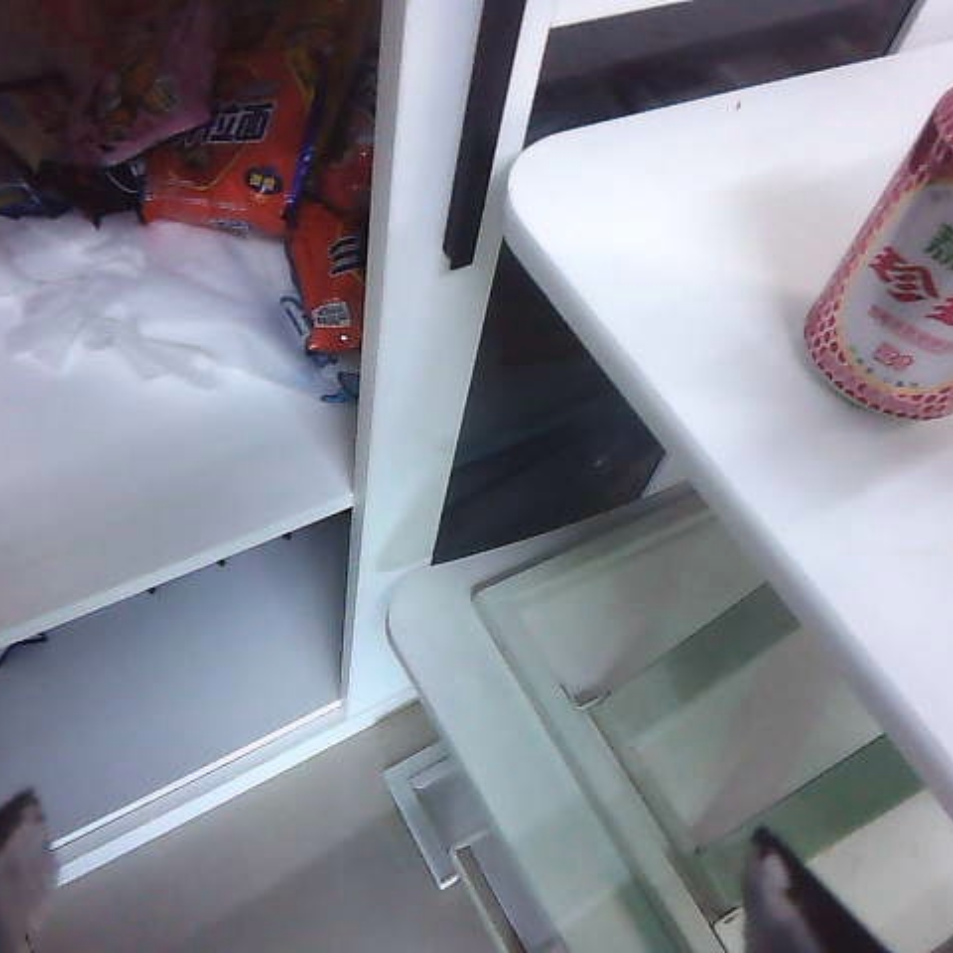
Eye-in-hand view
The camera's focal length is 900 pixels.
I need to move sideways to line up with the can located at column 942, row 261, and the move is 15.4 cm right.
Only counting the approach direction, the can located at column 942, row 261 is forward of the fingertip plane by 21.7 cm.
In the end effector frame, the vertical misalignment between the approach axis and the can located at column 942, row 261 is 0.2 cm up.
